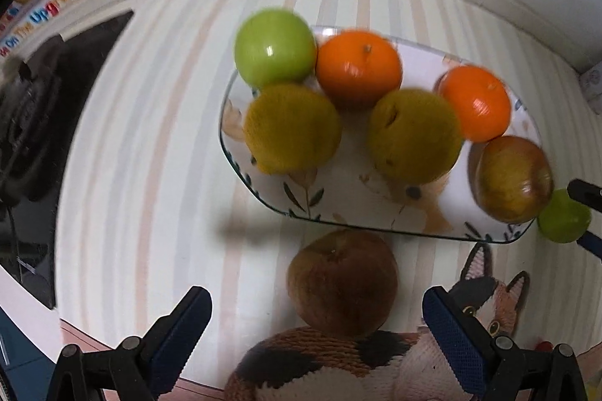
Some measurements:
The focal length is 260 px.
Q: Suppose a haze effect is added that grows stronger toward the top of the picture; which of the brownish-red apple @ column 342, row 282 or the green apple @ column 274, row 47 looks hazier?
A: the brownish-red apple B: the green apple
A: B
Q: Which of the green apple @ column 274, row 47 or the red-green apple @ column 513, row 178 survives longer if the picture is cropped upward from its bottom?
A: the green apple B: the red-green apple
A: A
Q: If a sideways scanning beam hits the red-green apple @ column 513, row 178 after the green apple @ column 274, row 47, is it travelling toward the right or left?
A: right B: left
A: A
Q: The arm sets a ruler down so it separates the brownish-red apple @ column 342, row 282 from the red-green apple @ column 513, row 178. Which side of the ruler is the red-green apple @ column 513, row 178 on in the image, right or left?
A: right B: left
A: A
